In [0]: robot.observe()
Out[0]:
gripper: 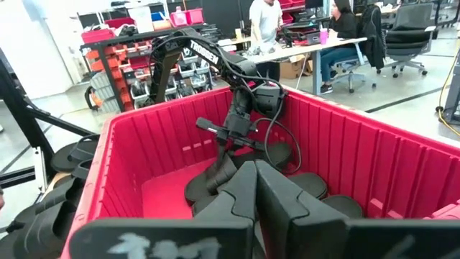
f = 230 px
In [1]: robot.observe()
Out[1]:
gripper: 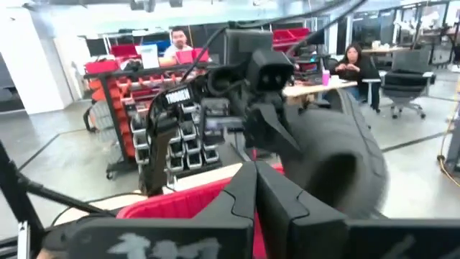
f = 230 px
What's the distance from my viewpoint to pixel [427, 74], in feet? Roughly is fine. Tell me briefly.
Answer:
The camera is 11 feet from pixel [427, 74].
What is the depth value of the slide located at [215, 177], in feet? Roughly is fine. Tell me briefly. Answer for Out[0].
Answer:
The slide located at [215, 177] sits about 2 feet away.
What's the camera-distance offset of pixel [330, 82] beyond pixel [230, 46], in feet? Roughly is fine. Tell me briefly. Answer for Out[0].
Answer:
By about 2 feet.
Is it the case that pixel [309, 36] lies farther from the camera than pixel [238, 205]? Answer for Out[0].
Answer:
Yes.
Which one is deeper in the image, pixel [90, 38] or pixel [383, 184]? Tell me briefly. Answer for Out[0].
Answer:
Pixel [90, 38], I'd say.
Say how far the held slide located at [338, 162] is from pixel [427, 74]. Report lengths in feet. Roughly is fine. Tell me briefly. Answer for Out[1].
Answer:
Roughly 14 feet in a straight line.
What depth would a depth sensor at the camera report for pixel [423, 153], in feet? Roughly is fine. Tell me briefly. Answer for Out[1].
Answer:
8 feet from the camera.
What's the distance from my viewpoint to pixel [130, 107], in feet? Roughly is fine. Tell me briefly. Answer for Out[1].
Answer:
About 8 feet.
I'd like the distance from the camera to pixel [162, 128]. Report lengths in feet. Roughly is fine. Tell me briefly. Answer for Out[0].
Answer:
The camera is 2 feet from pixel [162, 128].
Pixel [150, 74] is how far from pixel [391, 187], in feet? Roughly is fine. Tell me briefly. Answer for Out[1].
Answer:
About 8 feet apart.
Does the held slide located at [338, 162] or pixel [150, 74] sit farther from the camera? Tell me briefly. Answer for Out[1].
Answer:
It's pixel [150, 74].
